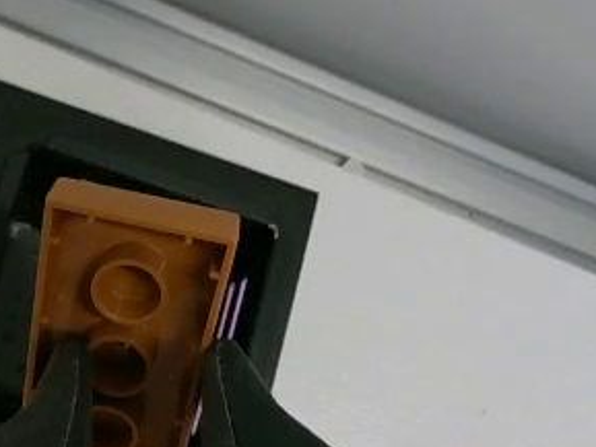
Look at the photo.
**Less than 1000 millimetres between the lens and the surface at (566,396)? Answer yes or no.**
Yes

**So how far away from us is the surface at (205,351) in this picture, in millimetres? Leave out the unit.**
132

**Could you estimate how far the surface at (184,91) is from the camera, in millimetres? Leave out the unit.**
399

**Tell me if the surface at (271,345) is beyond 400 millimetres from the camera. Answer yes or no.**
No

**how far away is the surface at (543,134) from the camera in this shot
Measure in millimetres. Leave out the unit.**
439

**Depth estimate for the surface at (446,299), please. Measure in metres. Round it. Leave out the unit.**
0.41

